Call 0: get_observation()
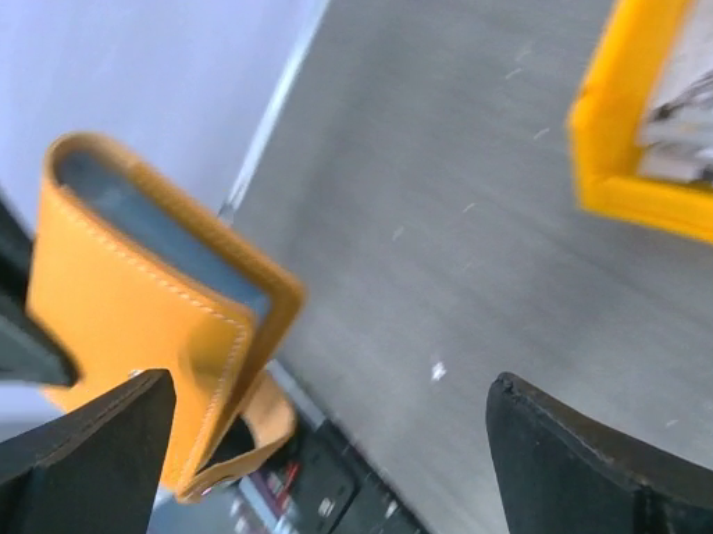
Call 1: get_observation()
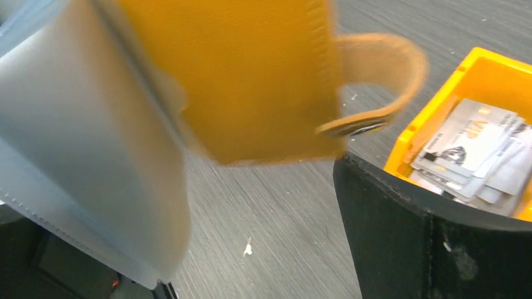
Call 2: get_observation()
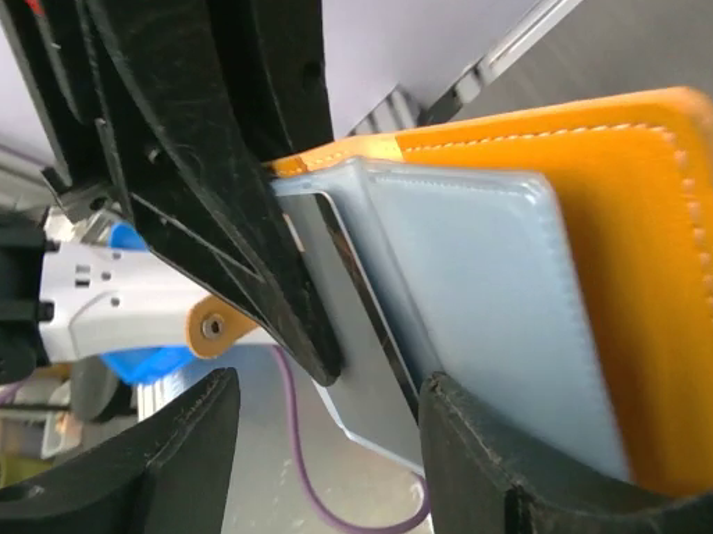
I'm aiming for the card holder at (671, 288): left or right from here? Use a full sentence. To reach the card holder at (671, 288), the hand has to go right.
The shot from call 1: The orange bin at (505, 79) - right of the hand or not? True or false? True
